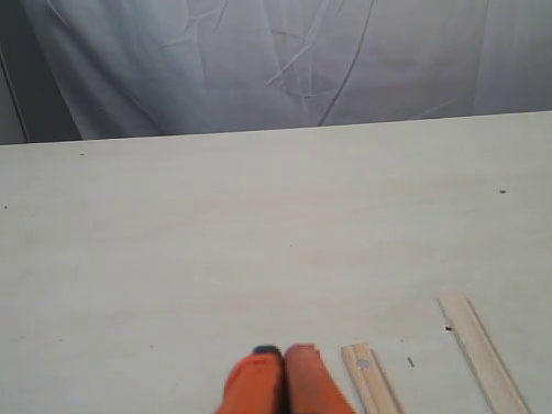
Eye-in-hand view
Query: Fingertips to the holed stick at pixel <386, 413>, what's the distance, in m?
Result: 0.216 metres from the fingertips.
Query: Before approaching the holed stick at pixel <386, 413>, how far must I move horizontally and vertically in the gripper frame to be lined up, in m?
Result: The gripper should go 0.060 metres right and 0.133 metres down.
